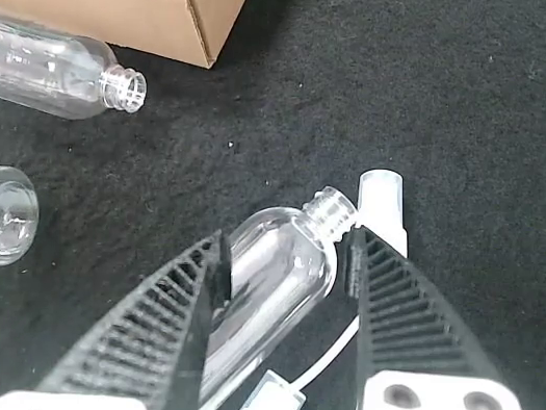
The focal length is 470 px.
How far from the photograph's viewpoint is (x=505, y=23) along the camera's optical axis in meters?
0.216

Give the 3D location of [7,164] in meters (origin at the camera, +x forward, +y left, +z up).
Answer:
(0.220, 0.122, 0.019)

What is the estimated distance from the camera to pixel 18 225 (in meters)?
0.194

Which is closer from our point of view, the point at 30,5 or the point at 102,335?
the point at 102,335

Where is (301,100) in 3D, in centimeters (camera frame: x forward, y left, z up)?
(21.4, -1.3, 4.8)

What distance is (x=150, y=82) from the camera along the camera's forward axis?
8.95 inches

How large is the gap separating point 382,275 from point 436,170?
0.315ft

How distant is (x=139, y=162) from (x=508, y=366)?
0.169 m

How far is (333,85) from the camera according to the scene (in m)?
0.215

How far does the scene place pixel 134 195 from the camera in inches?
8.17

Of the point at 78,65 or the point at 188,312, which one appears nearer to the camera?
the point at 188,312

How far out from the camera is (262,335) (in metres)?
0.160

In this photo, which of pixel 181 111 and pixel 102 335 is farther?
pixel 181 111

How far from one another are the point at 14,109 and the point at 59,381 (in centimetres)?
18.0

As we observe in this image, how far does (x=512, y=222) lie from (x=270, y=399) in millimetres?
115

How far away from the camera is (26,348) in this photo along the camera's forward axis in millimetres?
190

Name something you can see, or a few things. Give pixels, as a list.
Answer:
- capless bottle [43,60]

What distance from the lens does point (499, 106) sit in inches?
7.98
